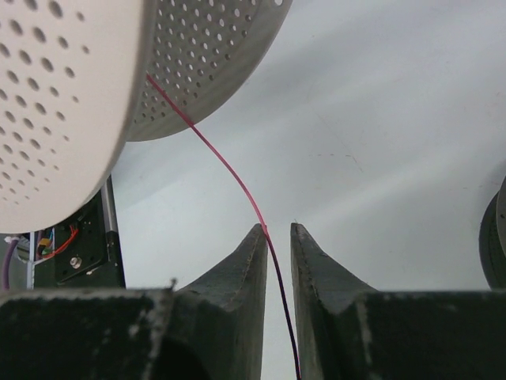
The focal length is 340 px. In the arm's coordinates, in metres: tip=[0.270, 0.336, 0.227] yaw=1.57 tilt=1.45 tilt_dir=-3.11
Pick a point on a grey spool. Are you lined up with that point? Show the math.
Grey spool: pixel (214, 35)
Going straight down, the gripper lands at: (336, 323)
Gap right in the image ≈ -0.002 m
Gap up in the image ≈ 0.037 m
Image right, in the arm's axes = (cos(yaw), sin(yaw)) = (cos(1.57), sin(1.57)) = (0.001, 1.000)
Image up, in the arm's axes = (-sin(yaw), cos(yaw)) = (-1.000, 0.001)
Move = gap right × image right + gap up × image up = -0.002 × (0.001, 1.000) + 0.037 × (-1.000, 0.001) = (-0.037, -0.002) m
Goal = tip + move = (0.270, 0.336) + (-0.037, -0.002) = (0.233, 0.334) m
Length of the move = √((-0.037)² + (-0.002)²) = 0.037 m
Lined up (within 0.02 m)? 0.037 ≥ 0.02, so no
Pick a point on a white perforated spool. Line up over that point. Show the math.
White perforated spool: pixel (45, 65)
Going straight down, the gripper lands at: (336, 323)
Gap right in the image ≈ -0.012 m
Gap up in the image ≈ -0.017 m, ignoring height (the point only appears above the landing spot because of the viewpoint)
Image right, in the arm's axes = (cos(yaw), sin(yaw)) = (cos(1.57), sin(1.57)) = (0.001, 1.000)
Image up, in the arm's axes = (-sin(yaw), cos(yaw)) = (-1.000, 0.001)
Move = gap right × image right + gap up × image up = -0.012 × (0.001, 1.000) + (-0.017) × (-1.000, 0.001) = (0.017, -0.012) m
Goal = tip + move = (0.270, 0.336) + (0.017, -0.012) = (0.287, 0.324) m
Length of the move = √(0.017² + (-0.012)²) = 0.021 m
Lined up to begin with (within 0.02 m)? 0.021 ≥ 0.02, so no
